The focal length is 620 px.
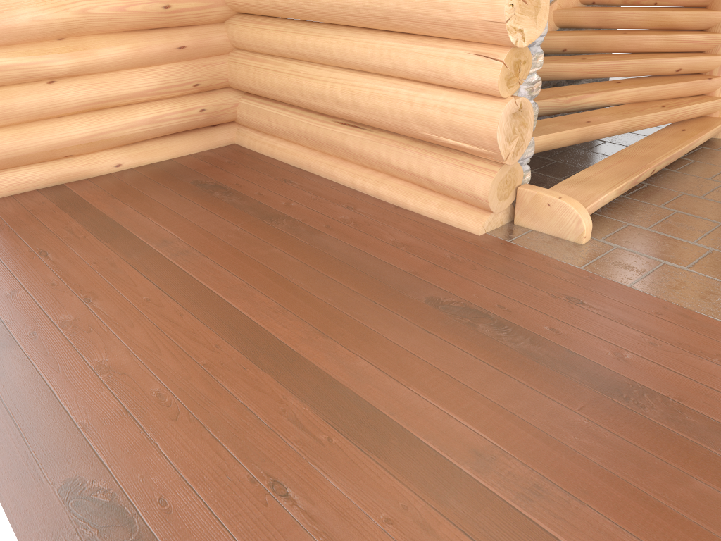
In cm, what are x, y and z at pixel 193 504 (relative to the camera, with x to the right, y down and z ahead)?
(-59, 83, 220)

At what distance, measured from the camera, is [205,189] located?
5025 mm

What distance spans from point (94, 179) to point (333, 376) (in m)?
3.50

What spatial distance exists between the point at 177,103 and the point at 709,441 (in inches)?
194

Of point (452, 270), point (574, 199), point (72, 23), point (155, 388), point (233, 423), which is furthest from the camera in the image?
point (72, 23)

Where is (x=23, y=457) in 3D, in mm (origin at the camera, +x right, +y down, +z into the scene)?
(-1309, 726, 2425)

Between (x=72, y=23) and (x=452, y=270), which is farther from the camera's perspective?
(x=72, y=23)

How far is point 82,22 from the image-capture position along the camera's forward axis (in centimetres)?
485

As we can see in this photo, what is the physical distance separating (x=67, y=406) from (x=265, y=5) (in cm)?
364

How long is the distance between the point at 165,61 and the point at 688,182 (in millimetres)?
4471

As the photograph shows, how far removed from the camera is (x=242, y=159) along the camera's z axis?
569 cm

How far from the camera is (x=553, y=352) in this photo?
295 centimetres

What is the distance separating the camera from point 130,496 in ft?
7.35

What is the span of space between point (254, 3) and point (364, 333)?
11.0 ft

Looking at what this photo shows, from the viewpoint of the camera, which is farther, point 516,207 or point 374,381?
point 516,207

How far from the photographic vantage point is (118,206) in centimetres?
474

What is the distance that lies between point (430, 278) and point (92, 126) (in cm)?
332

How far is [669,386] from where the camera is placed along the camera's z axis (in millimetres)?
2713

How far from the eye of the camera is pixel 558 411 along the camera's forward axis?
2590 millimetres

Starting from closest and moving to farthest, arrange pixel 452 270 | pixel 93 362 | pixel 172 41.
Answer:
pixel 93 362 → pixel 452 270 → pixel 172 41

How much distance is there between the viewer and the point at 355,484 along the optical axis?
2.27 meters

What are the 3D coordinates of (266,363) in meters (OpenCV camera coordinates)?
(-0.44, 0.44, 2.93)
